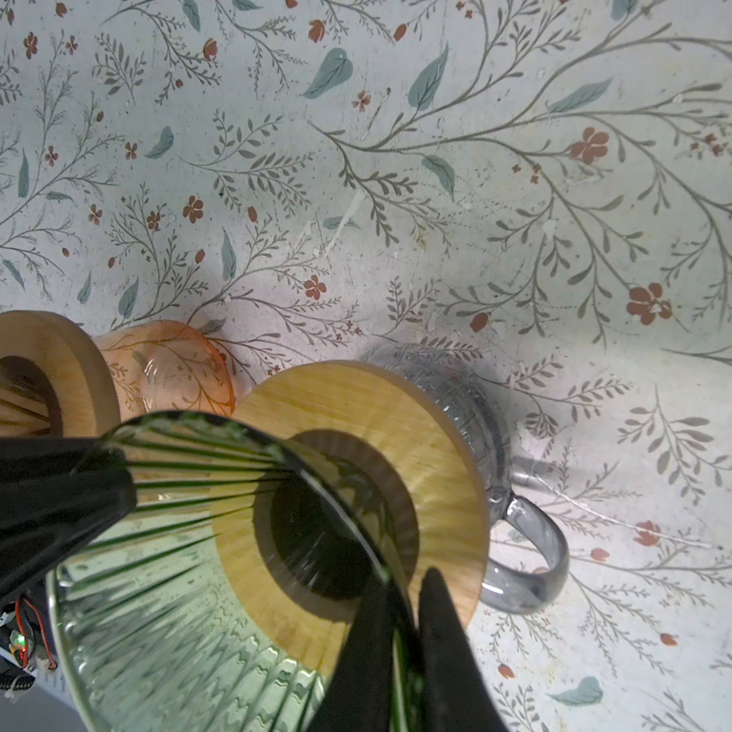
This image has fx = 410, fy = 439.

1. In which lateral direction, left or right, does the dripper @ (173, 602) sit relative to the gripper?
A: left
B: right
A
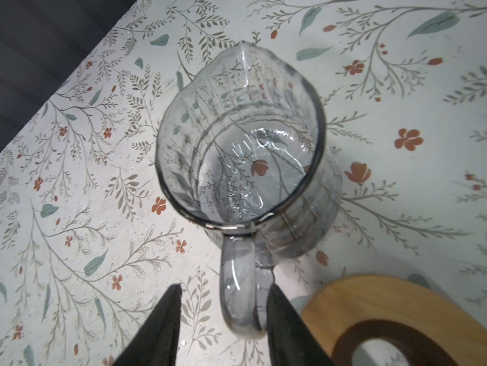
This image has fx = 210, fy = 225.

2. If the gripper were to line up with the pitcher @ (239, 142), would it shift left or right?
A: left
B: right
B
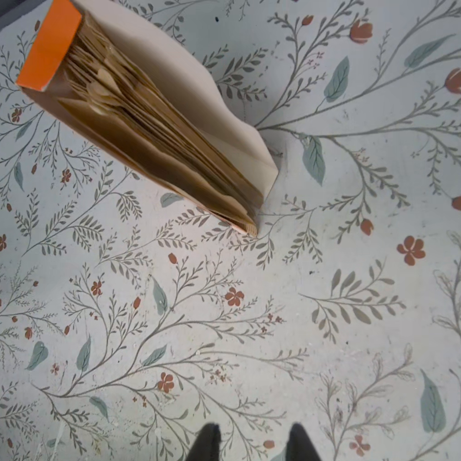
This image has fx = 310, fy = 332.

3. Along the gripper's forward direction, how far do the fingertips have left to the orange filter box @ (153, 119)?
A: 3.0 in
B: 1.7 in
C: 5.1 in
C
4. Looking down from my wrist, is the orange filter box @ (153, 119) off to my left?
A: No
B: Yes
B
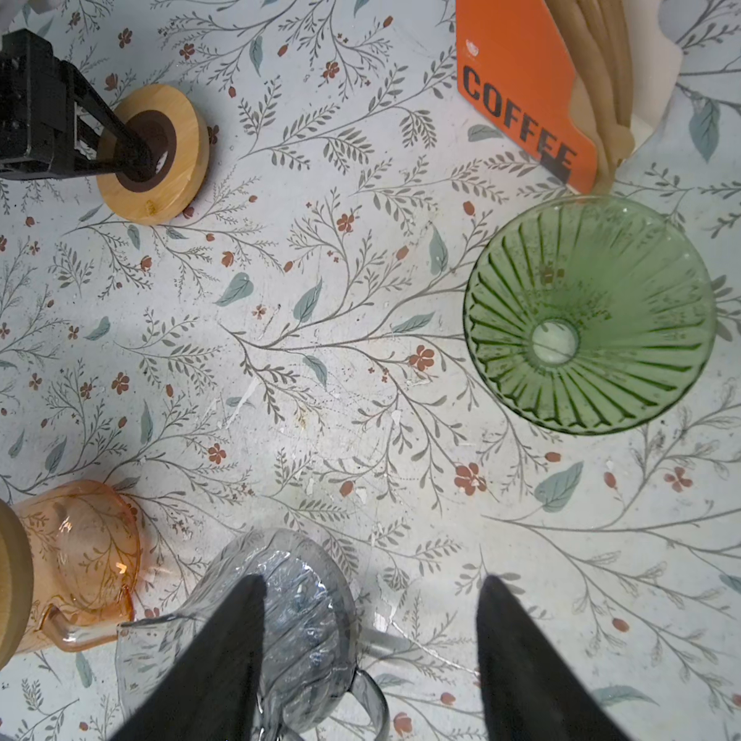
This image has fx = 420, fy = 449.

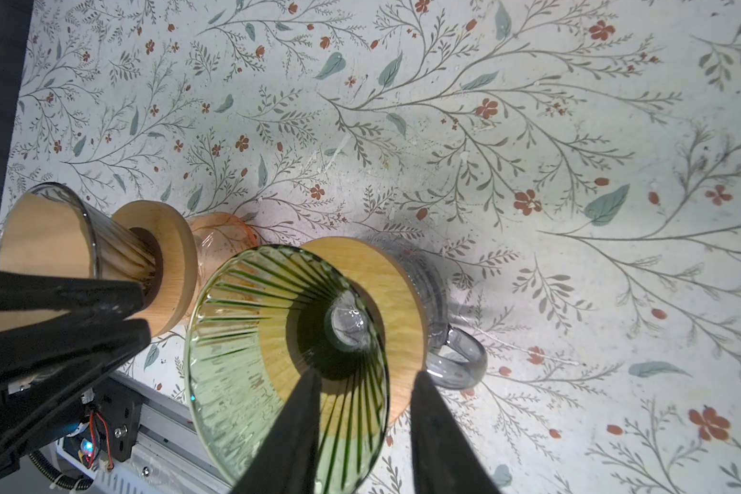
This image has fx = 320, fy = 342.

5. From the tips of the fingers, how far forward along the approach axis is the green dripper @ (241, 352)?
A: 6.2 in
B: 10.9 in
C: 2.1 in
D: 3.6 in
C
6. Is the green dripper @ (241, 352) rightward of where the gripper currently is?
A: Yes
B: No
B
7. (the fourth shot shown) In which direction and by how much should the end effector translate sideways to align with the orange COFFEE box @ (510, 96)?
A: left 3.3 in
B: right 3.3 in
B
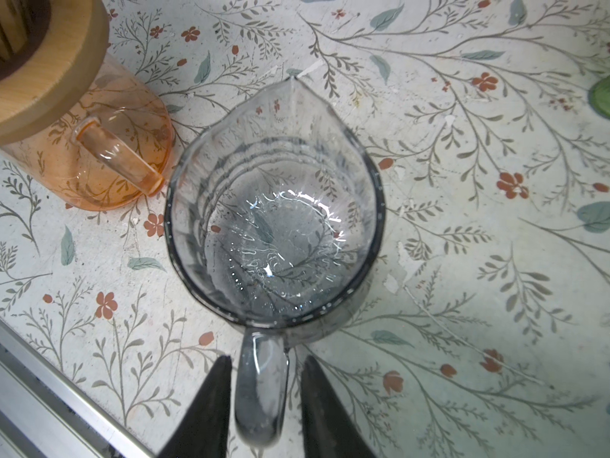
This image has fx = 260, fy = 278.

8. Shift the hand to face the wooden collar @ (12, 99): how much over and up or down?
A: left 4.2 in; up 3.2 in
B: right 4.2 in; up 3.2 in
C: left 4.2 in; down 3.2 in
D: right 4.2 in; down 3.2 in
A
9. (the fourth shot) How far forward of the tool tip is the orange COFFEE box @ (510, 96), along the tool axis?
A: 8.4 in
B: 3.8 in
A
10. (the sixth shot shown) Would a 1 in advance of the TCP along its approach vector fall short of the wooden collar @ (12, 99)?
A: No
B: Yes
B
